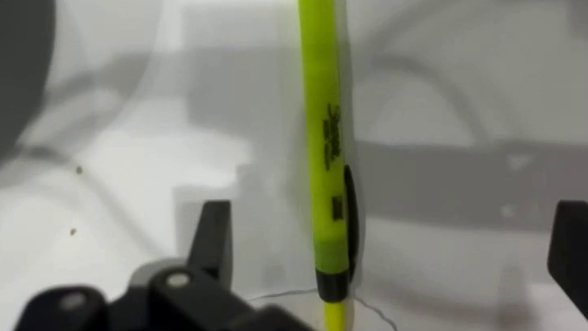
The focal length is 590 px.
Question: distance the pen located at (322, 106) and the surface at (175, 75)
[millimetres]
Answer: 55

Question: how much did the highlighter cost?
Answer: i can't tell what it cost from the photo.

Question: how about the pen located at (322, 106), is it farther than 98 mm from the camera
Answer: yes

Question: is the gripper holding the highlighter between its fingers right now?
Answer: no, the fingers are open and away from it.

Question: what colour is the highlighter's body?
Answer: bright yellow-green

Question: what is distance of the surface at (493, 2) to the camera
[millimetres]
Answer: 211

